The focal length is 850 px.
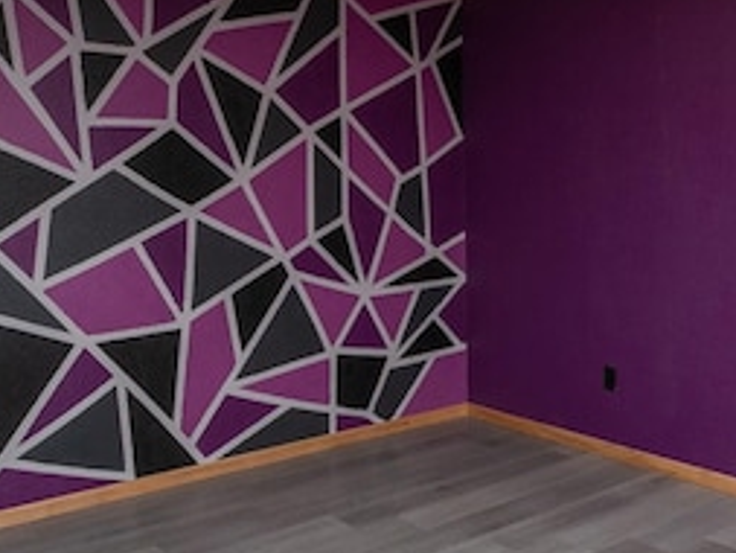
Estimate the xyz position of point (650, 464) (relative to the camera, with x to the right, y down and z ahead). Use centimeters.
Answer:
(135, 89, 394)

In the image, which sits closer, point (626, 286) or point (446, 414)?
point (626, 286)

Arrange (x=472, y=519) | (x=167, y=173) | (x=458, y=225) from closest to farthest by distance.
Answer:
(x=472, y=519), (x=167, y=173), (x=458, y=225)

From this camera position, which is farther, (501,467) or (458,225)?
(458,225)

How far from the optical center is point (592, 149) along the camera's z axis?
4.16 meters

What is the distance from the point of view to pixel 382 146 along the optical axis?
4.71m

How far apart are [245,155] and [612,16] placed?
6.34 ft

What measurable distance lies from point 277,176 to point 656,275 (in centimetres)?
194

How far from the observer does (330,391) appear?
464 cm

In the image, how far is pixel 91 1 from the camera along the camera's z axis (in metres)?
3.87

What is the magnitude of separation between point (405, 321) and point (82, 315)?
5.57ft

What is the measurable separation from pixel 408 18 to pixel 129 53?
61.5 inches

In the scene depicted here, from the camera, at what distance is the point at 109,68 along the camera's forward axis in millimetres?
3935

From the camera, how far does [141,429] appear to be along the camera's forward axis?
4135mm

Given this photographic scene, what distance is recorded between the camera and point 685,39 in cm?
361

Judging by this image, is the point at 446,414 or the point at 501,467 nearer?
the point at 501,467

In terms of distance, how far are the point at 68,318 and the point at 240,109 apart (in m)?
1.23

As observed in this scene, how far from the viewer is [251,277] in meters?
4.37

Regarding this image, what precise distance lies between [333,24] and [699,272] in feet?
7.46

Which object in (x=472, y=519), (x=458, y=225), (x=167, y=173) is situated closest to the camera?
(x=472, y=519)

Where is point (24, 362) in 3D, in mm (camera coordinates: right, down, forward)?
(-1382, 340, 3866)

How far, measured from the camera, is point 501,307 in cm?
483

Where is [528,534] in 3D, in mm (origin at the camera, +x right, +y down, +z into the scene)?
(639, 990, 3308)
